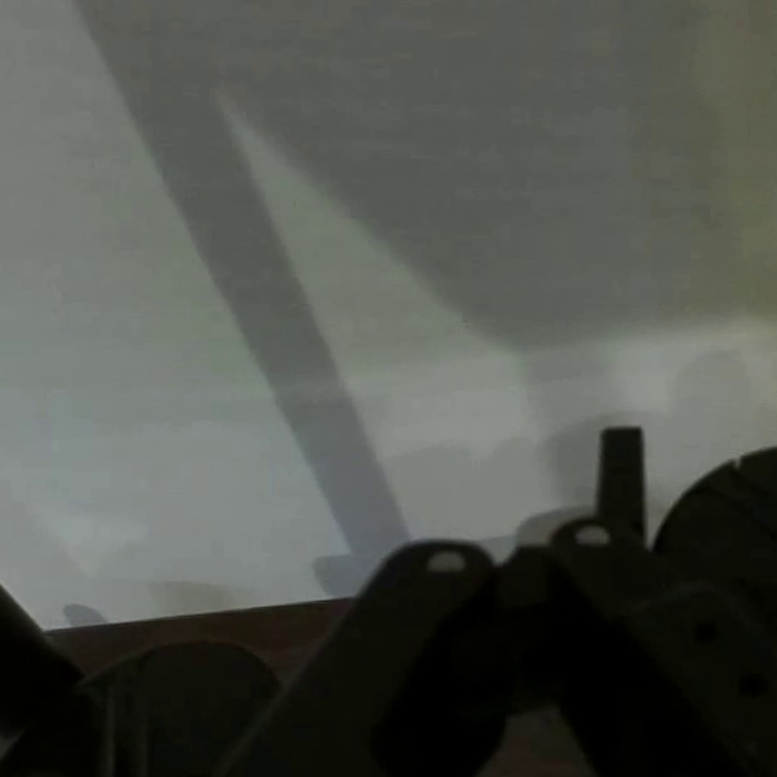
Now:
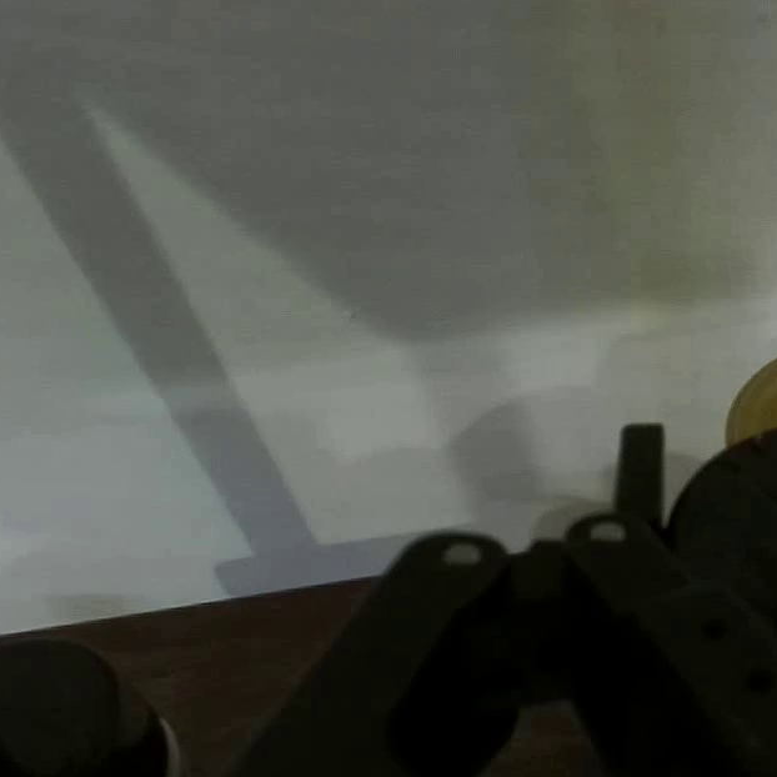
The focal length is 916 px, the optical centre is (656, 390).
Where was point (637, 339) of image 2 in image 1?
[745, 352]
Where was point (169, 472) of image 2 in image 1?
[276, 469]
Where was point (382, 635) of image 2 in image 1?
on the gripper
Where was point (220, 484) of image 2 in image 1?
[324, 482]
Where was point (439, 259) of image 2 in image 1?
[552, 267]
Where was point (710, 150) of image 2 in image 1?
out of view
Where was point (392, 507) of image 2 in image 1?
[489, 512]
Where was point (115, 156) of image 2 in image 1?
[247, 159]
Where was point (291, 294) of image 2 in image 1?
[406, 298]
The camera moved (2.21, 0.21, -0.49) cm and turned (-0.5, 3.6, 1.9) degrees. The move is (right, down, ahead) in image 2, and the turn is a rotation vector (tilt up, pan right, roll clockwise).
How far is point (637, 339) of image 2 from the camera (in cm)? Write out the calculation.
Same point in image 1: (745, 352)
Lens distortion: small
Without the rotation = (745, 352) rotated by (0.5, -3.6, -1.9) degrees = (686, 342)
Shift in x = 686 - 637 = 49 px
Pixels from centre = 686 - 656 = 30 px
Depth = (focal length * move right - pixels from centre * move ahead) / shift = (916 * 2.21 - 30 * (-0.49)) / 49 = (2024.36 - (-14.7)) / 49 = 2039.06 / 49 = 41.6 cm
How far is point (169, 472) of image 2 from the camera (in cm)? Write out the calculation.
Same point in image 1: (276, 469)
Lens distortion: small
Without the rotation = (276, 469) rotated by (0.5, -3.6, -1.9) degrees = (210, 477)
Shift in x = 210 - 169 = 41 px
Pixels from centre = 210 - 656 = -446 px
Depth = (focal length * move right - pixels from centre * move ahead) / shift = (916 * 2.21 - (-446) * (-0.49)) / 41 = (2024.36 - 218.54) / 41 = 1805.82 / 41 = 44.0 cm
